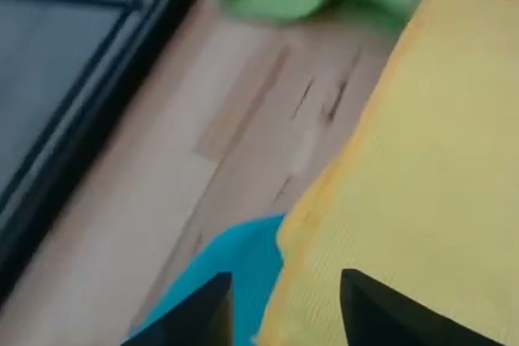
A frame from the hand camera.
required lateral move for the yellow microfiber towel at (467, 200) ... right
the yellow microfiber towel camera range (cm) ... 17.6
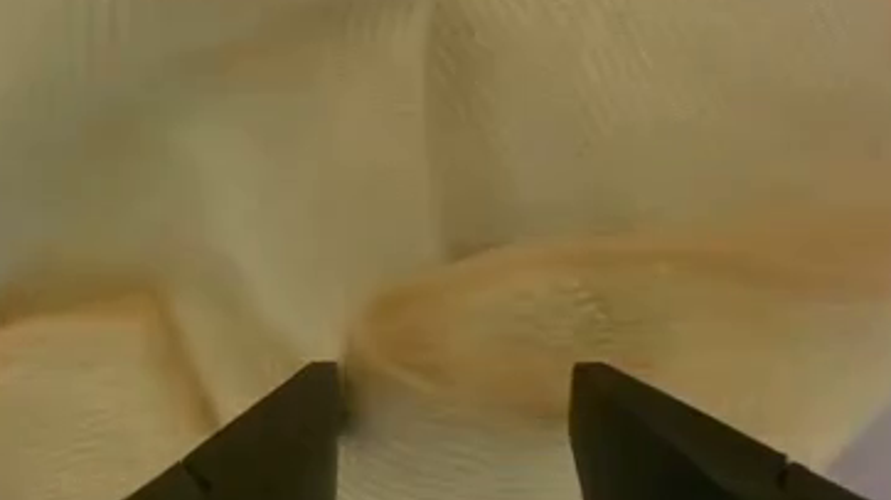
required lateral move for the yellow towel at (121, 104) ... left
the yellow towel camera range (cm) ... 11.6
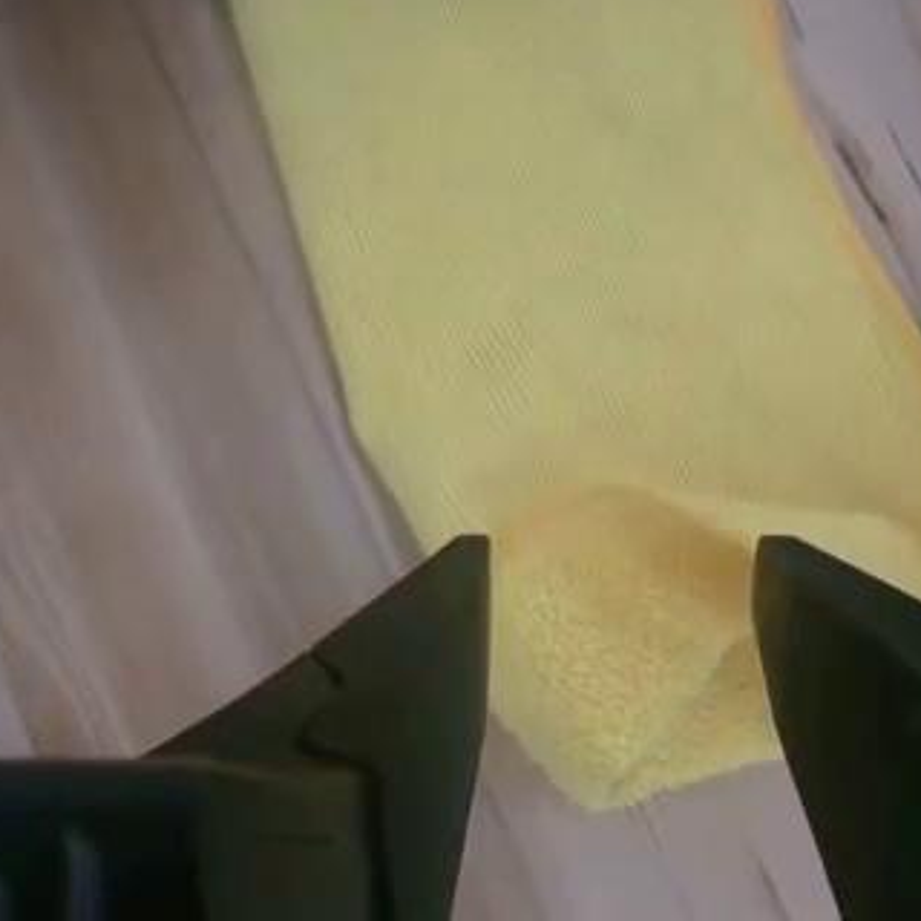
required lateral move for the yellow towel at (651, 387) ... right
the yellow towel at (651, 387) camera range (cm) ... 23.3
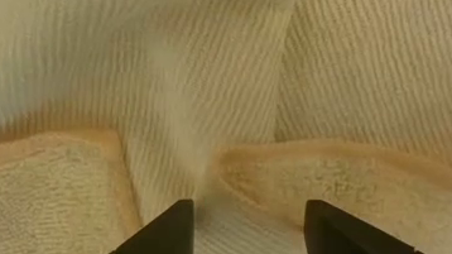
required lateral move for the yellow towel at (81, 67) ... left
the yellow towel camera range (cm) ... 11.0
